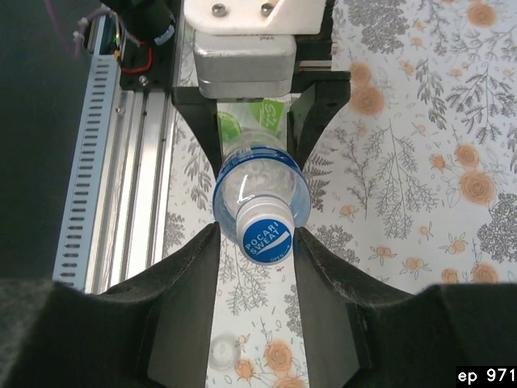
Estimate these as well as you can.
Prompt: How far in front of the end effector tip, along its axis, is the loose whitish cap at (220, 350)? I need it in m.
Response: 0.010 m.

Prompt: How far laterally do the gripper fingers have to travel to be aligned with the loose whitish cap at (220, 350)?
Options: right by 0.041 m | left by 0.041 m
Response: left by 0.041 m

